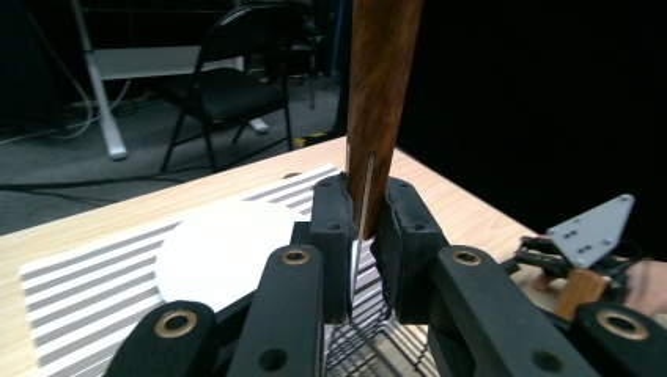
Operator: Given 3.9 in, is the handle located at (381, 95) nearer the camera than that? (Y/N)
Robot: Y
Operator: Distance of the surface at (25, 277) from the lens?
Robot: The surface at (25, 277) sits about 37 cm away.
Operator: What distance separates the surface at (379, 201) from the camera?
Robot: That's 10 cm.
